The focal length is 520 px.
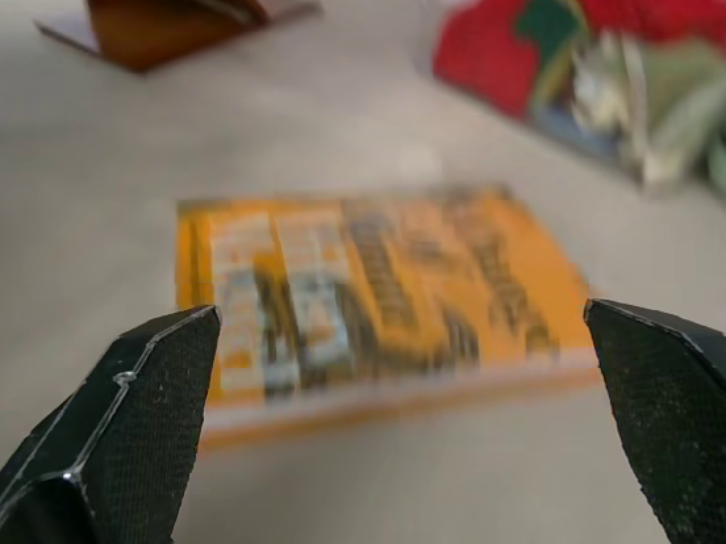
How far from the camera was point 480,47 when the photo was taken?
1.611 feet

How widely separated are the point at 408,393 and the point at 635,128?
1.070 ft

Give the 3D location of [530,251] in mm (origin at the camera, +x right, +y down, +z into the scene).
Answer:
(104, -13, 325)

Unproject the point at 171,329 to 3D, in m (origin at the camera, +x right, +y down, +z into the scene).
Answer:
(-0.031, 0.009, 0.082)

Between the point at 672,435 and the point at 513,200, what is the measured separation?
307 millimetres

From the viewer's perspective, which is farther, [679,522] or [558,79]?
[558,79]

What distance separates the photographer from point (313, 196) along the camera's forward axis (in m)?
0.379

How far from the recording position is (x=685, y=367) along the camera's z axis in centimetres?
7.3

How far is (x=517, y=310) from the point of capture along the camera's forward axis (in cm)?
28.6

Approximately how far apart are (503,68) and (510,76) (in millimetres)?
11

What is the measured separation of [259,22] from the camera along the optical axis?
59.5 cm

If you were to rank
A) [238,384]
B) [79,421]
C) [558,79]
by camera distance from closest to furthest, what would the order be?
[79,421], [238,384], [558,79]

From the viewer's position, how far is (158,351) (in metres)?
0.076

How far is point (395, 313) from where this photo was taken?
275 millimetres

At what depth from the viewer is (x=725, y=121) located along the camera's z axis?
0.406m

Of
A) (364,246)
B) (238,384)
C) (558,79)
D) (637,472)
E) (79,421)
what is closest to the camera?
(79,421)

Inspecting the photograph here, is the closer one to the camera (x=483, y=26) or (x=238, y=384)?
(x=238, y=384)

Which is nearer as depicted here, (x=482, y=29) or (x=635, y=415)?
(x=635, y=415)

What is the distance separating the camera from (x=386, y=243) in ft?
1.038

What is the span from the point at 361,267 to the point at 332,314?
0.135 ft

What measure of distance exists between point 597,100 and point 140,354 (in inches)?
18.20

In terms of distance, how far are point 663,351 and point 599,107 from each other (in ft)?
1.389

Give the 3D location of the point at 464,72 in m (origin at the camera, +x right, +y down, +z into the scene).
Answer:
(0.101, -0.198, 0.513)
